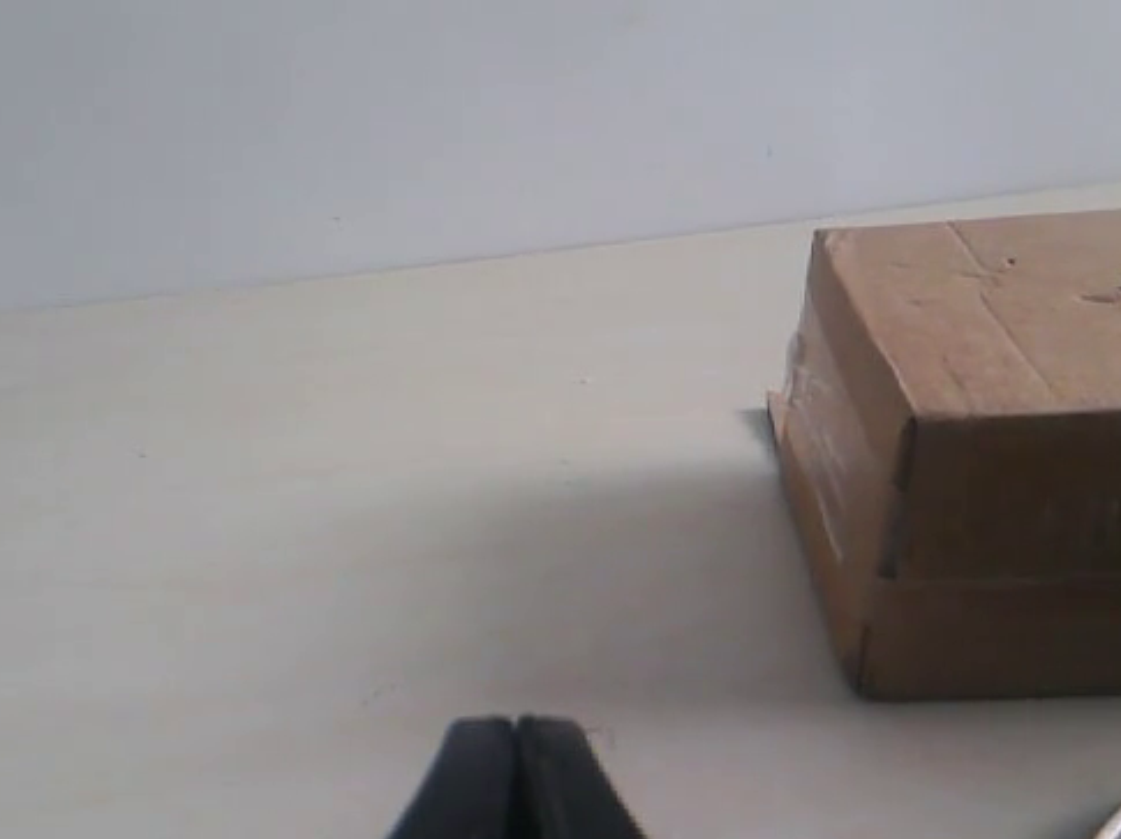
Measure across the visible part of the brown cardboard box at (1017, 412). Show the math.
Actual span ≈ 16.3 cm
Endpoints: (1011, 219), (1027, 695)
Span in the image = √((1027 − 1011)² + (695 − 219)²) = 476 px
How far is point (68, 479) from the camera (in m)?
0.519
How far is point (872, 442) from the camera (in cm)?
33.3
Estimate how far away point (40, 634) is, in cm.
42.9
